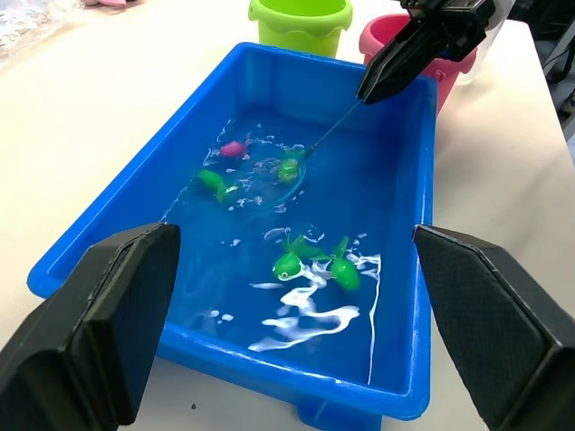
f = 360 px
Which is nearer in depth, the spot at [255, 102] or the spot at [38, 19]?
the spot at [255, 102]

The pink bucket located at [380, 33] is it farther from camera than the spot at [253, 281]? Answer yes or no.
yes

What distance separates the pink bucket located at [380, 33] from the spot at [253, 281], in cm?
~25.7 cm

